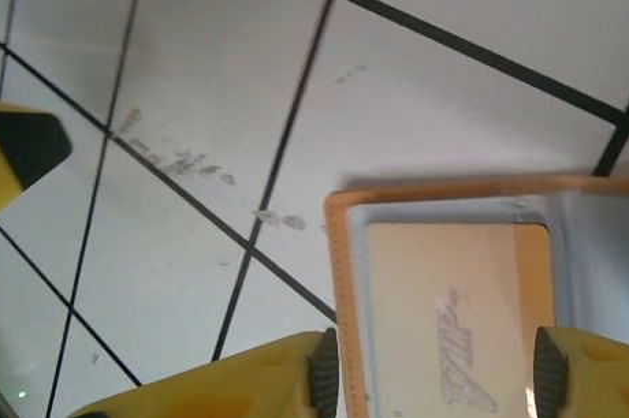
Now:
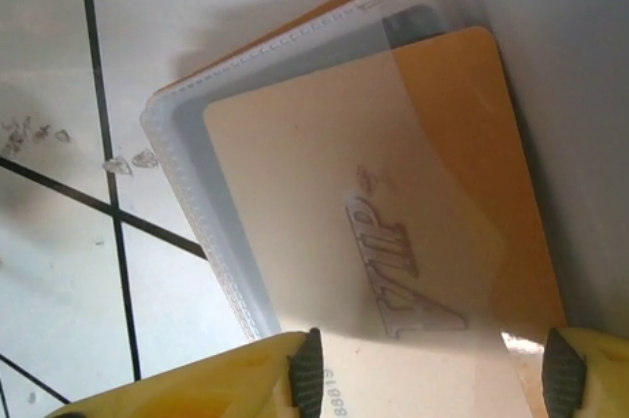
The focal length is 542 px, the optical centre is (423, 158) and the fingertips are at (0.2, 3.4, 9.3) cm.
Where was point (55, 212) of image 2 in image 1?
[193, 227]
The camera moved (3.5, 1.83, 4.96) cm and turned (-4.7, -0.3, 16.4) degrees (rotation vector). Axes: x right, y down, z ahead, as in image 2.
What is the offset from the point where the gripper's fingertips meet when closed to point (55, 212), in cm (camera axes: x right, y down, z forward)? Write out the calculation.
Match in image 1: (193, 227)
Lens distortion: small
With the camera's turn undone = (193, 227) rotated by (4.7, 0.3, -16.4) degrees = (221, 243)
Parallax in x = 221 - 55 = 166 px
Pixels from centre = 221 - 423 = -202 px
Depth = (focal length × move right - pixels from centre × move ahead) / parallax = (542 × 3.5 - (-202) × 4.96) / 166 = (1897 - (-1001.92)) / 166 = 2898.92 / 166 = 17.5 cm
Right of the camera = (x - centre x) × depth / focal length = (55 - 423) × 17.5 / 542 = -11.9 cm
Down from the camera = (y - centre y) × depth / focal length = (212 - 158) × 17.5 / 542 = 1.7 cm
Offset = (right, down, depth) - fingertips = (-11.9, 1.7, 17.5) - (0.2, 3.4, 9.3) = (-12.1, -1.7, 8.2) cm
Is that point where the fingertips would close? no
